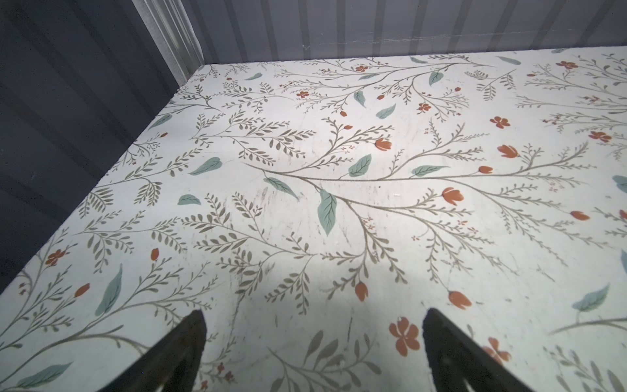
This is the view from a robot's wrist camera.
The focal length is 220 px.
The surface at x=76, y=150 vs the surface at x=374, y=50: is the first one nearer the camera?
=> Yes.
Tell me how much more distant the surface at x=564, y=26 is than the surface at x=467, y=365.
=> by 235 millimetres
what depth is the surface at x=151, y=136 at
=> That's 260 millimetres.
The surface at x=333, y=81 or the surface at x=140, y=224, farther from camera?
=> Probably the surface at x=333, y=81.
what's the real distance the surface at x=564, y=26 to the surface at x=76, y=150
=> Looks like 640 millimetres.
